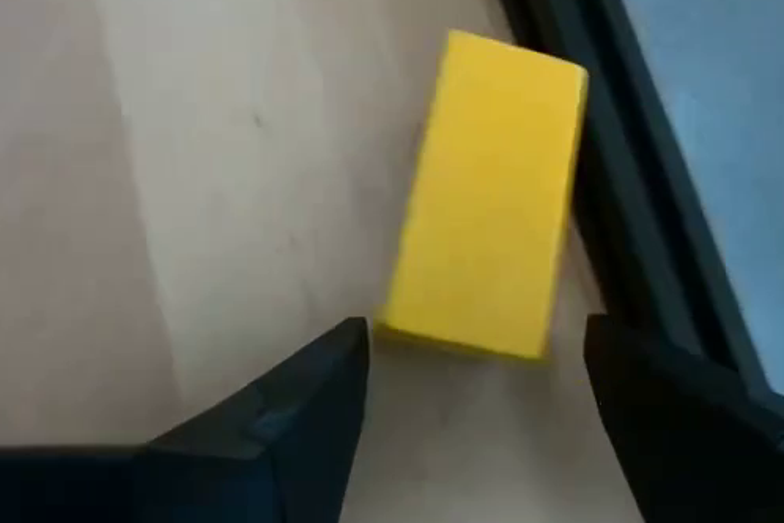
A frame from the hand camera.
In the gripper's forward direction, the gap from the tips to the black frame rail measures 0.6 inches.
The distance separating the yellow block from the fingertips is 1.3 inches.
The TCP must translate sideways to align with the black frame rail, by 1.4 inches right.
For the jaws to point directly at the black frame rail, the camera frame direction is up.
